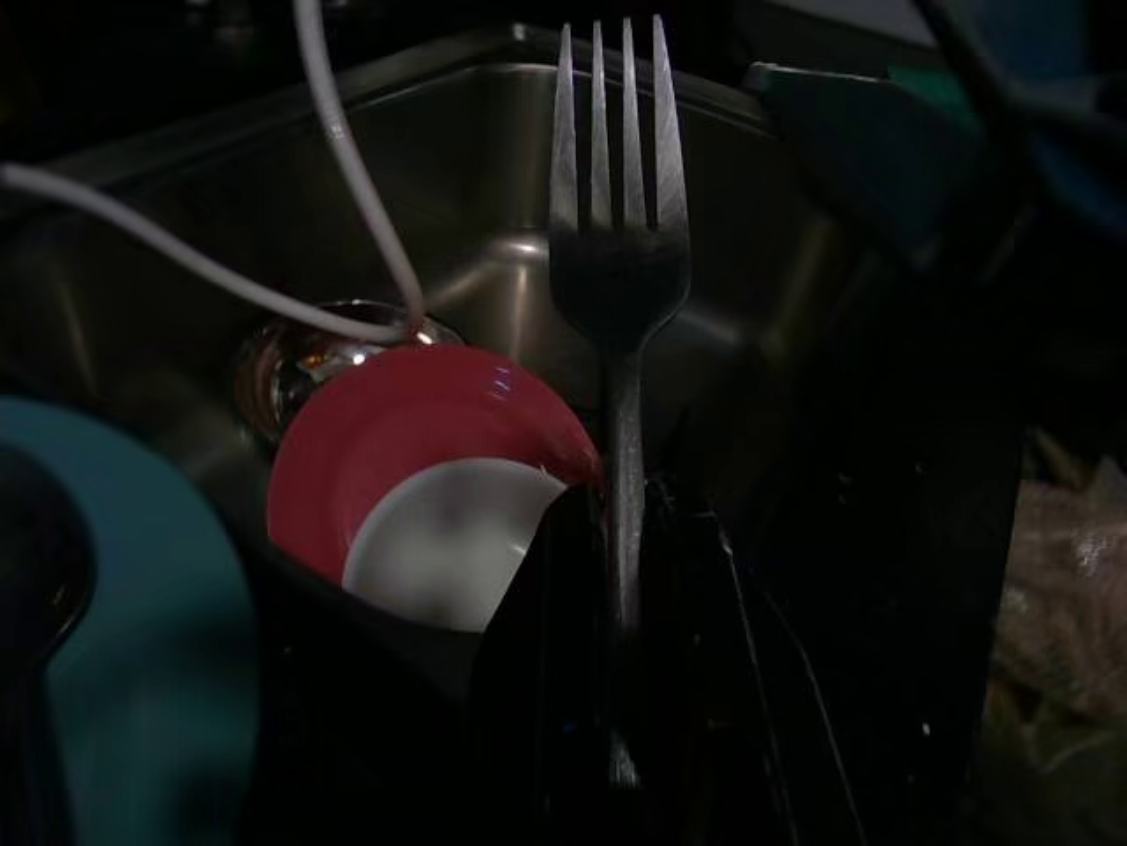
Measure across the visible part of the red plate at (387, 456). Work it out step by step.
Actual span ≈ 18.8 cm
Edges: (268, 501), (555, 394)
Span in pixels = √((555 − 268)² + (501 − 394)²) = 306 px
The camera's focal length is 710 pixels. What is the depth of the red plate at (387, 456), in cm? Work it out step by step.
Distance = focal length × actual span / span in pixels = 710 × 18.8 / 306 = 43.6 cm
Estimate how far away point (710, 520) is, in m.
0.09
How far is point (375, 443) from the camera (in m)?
0.44
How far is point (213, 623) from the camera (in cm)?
18.1
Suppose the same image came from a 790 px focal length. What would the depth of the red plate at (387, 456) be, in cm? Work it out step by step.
Distance = focal length × actual span / span in pixels = 790 × 18.8 / 306 = 48.5 cm
